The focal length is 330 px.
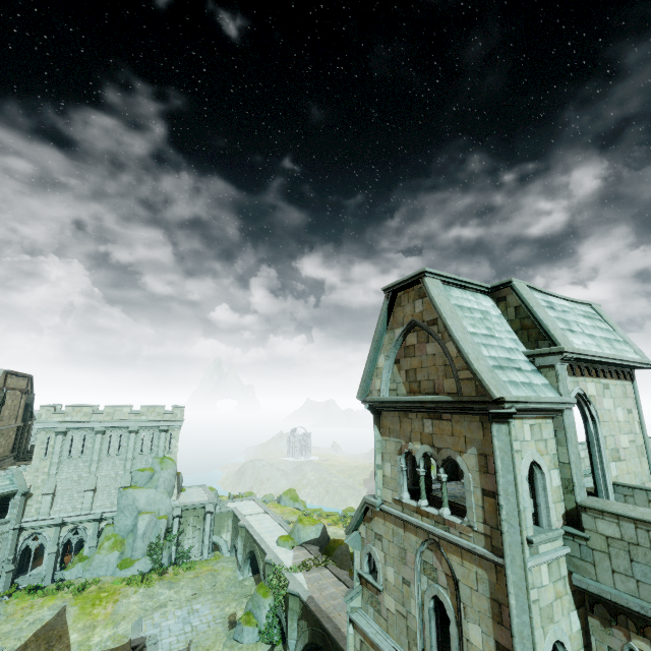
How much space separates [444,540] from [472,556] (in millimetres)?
1033

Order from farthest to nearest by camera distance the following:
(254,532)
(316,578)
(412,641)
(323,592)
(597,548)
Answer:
(254,532) > (316,578) > (323,592) > (412,641) > (597,548)

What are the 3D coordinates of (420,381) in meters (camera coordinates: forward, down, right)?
(11.95, 2.07, 3.49)

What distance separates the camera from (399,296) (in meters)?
13.1

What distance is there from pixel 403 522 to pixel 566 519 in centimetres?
506

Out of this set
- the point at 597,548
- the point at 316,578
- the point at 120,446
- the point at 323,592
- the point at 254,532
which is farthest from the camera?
the point at 120,446

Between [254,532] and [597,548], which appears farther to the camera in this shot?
[254,532]

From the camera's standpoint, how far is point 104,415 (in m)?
36.0

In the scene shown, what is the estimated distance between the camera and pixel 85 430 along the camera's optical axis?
35125mm

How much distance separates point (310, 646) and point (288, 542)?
9.72 meters

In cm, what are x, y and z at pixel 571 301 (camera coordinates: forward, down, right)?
(1403, -103, 1059)

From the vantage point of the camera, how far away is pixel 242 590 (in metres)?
31.7

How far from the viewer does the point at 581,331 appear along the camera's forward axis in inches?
478

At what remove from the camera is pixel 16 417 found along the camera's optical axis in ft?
130

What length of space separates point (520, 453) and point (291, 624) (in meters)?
23.1

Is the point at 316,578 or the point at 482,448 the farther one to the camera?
the point at 316,578

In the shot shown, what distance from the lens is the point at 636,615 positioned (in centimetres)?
802

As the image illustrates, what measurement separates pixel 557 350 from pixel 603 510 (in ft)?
14.6

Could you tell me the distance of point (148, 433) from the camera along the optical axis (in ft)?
124

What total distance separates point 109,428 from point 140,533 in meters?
11.4

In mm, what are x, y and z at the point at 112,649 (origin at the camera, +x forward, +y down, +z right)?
(24609, 24494, -16111)

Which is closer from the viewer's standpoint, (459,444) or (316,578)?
(459,444)

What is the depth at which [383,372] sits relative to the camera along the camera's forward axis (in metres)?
13.4
